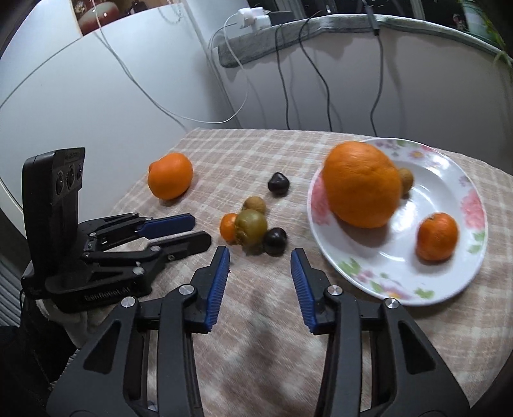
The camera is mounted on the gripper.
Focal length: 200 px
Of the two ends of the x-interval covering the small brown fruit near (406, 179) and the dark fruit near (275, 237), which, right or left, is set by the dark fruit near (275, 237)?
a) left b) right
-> a
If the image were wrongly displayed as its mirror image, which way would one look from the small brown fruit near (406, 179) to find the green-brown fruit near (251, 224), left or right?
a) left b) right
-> b
